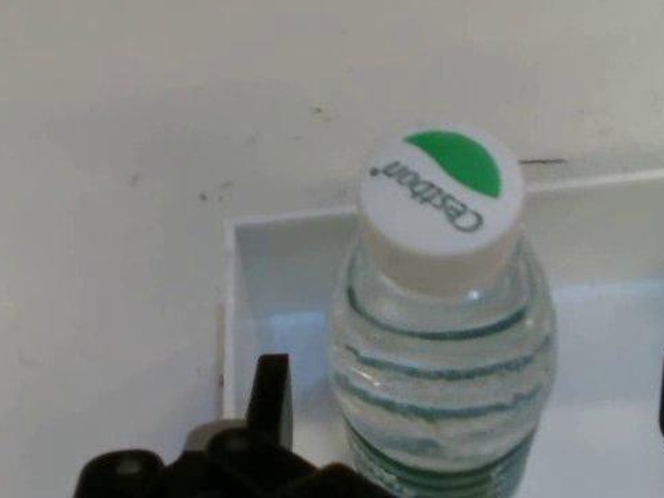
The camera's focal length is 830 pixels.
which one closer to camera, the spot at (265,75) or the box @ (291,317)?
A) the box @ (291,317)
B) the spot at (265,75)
A)
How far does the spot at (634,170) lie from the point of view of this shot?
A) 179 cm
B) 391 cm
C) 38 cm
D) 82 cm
C)
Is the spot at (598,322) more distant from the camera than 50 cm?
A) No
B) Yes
A)
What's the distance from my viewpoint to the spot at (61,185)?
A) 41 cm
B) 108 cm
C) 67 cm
A)
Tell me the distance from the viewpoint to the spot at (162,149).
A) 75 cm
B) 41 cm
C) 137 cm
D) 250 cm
B)
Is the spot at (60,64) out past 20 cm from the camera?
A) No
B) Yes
B)
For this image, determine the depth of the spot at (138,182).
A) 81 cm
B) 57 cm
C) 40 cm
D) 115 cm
C)
